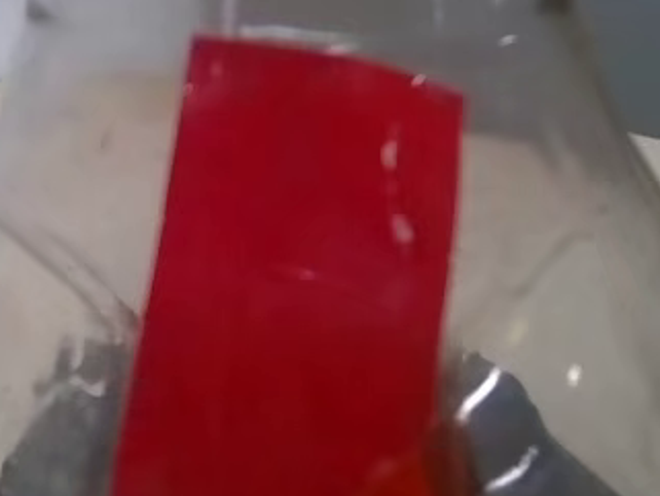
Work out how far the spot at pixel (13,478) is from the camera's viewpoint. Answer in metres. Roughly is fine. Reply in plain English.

The scene depth at the spot at pixel (13,478) is 0.14 meters.

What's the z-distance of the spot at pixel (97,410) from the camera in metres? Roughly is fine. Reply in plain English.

The depth of the spot at pixel (97,410) is 0.15 meters.

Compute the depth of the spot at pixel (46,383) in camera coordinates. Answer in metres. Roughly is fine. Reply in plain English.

From the lens, the spot at pixel (46,383) is about 0.17 meters away.

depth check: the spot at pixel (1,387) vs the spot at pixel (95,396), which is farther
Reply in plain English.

Between the spot at pixel (1,387) and the spot at pixel (95,396), the one lying at greater depth is the spot at pixel (1,387).

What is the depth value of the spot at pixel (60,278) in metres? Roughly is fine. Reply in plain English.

The camera is separated from the spot at pixel (60,278) by 0.20 meters.

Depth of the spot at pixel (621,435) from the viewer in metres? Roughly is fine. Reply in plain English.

Measured from the camera, the spot at pixel (621,435) is 0.18 meters away.

